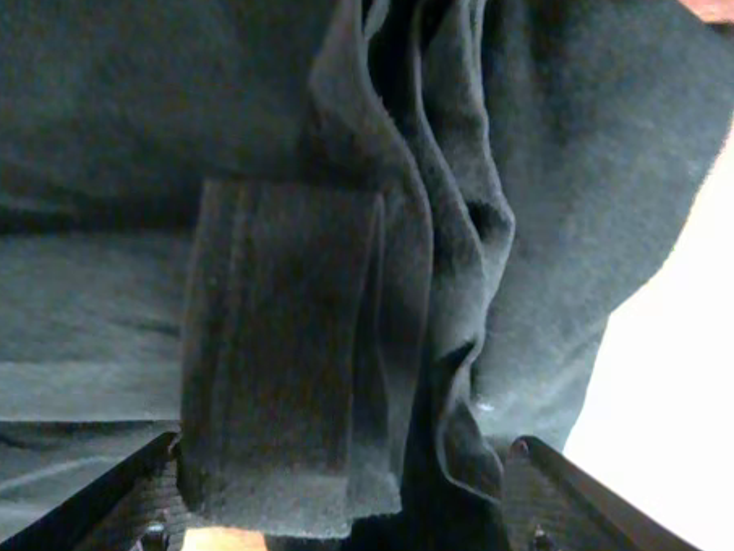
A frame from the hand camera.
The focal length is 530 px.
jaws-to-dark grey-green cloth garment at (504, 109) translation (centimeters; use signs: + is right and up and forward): (3.4, 5.5, 4.6)
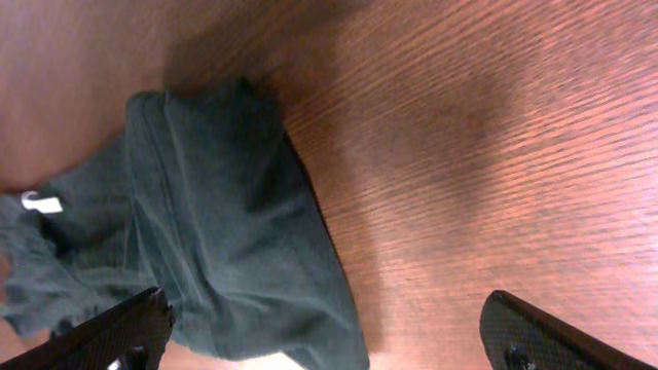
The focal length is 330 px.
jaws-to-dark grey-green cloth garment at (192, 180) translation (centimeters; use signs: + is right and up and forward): (-6.3, 0.8, 7.0)
